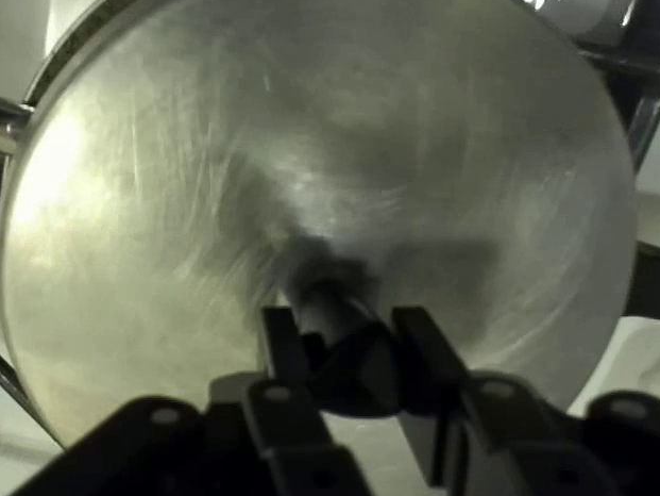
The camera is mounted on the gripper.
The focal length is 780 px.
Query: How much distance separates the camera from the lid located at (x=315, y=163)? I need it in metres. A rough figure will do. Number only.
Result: 0.17
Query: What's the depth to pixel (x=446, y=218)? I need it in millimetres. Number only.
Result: 184
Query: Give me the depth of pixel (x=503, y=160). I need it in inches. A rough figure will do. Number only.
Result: 7
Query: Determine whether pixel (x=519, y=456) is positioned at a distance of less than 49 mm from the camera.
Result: No.
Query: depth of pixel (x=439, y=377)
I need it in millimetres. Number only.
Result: 141
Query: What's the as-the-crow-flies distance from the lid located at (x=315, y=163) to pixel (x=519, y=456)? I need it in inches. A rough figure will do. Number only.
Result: 3
